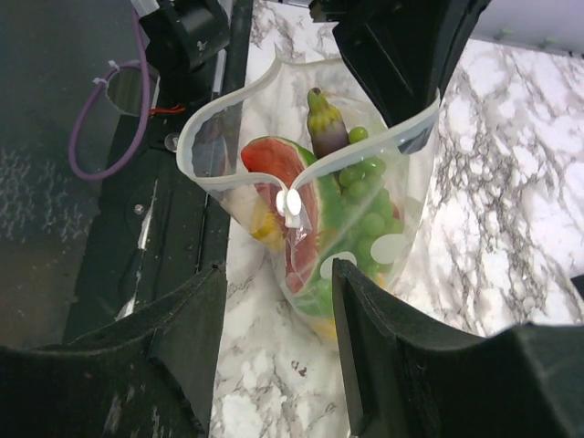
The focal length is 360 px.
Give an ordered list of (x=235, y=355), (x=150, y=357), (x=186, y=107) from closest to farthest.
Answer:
(x=150, y=357) < (x=235, y=355) < (x=186, y=107)

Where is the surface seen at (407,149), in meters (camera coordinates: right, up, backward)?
(0.069, 0.044, -0.218)

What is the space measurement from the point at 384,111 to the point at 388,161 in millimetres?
30

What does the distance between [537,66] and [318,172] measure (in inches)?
27.01

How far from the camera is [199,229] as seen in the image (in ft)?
1.412

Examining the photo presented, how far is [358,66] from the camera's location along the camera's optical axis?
21.4 centimetres

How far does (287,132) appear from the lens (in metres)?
0.508

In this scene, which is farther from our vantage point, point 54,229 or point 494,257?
point 494,257

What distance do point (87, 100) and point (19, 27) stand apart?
0.164 metres

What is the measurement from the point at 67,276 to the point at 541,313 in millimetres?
577

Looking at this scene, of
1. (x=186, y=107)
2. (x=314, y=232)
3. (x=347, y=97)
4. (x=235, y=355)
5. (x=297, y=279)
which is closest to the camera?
(x=314, y=232)

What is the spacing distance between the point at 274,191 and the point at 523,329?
21.2 centimetres

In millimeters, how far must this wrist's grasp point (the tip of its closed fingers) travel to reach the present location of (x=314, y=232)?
104

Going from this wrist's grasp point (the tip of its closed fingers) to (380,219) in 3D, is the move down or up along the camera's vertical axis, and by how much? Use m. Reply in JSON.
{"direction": "up", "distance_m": 0.021}

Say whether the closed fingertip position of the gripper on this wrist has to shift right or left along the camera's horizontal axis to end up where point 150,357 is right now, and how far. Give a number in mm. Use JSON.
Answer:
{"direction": "left", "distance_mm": 23}

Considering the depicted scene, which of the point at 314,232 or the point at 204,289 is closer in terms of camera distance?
the point at 204,289

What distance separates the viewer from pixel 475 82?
2.034 feet

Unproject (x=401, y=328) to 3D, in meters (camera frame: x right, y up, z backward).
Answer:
(0.022, -0.023, -0.075)

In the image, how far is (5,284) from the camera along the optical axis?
36.8cm

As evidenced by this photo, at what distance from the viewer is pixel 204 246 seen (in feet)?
1.389

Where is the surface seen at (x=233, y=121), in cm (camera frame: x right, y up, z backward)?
(-8.6, 13.9, -49.7)

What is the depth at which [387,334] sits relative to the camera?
0.071 metres

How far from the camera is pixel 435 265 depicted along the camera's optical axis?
46.4 centimetres

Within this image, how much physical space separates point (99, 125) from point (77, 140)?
0.033m

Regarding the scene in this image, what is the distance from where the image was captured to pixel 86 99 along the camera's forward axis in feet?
1.537

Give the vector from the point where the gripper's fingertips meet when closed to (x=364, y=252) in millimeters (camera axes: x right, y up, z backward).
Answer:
(57, -3, -115)
